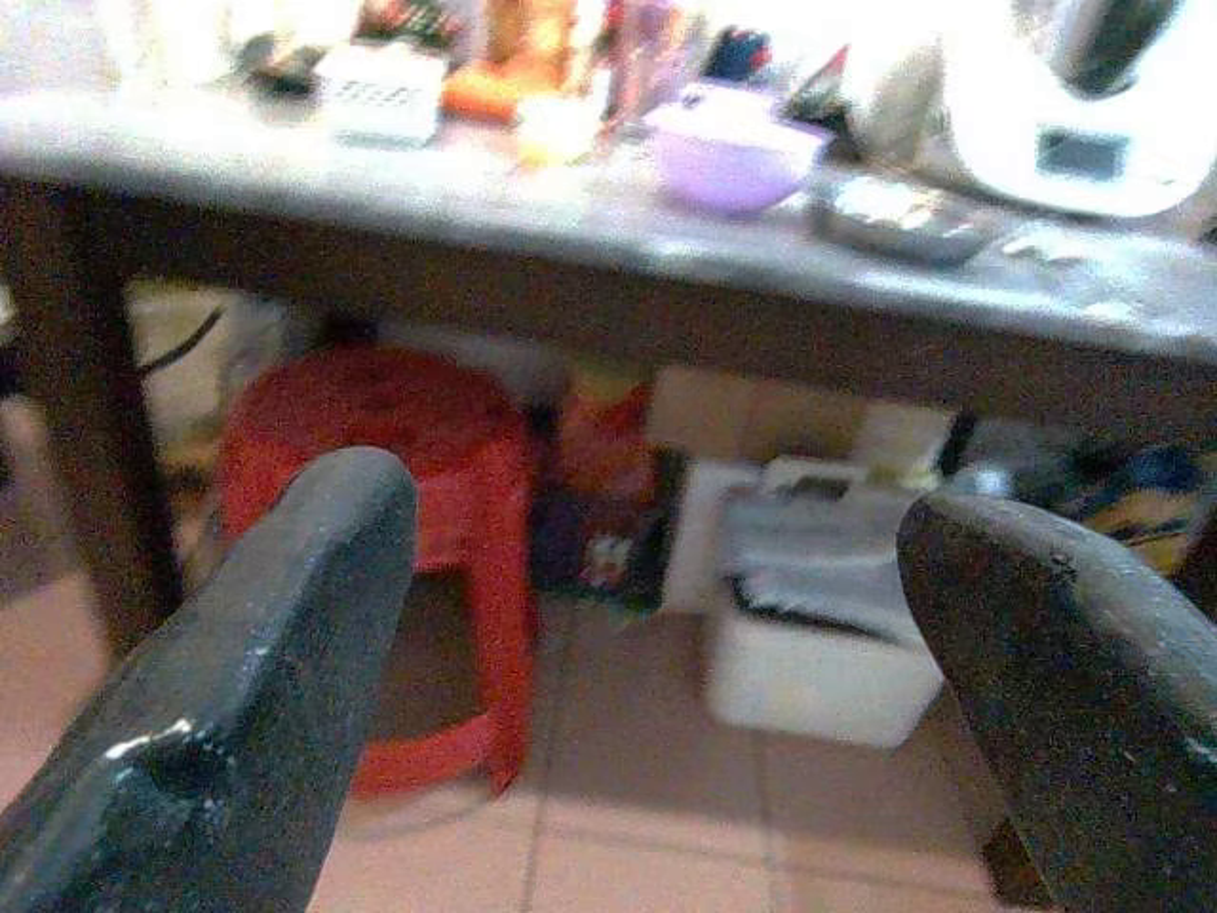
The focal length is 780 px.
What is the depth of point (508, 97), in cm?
86.7
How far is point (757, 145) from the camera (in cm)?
55.9
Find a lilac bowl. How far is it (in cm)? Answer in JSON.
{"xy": [729, 160], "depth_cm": 57.1}
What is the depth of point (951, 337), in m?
0.536
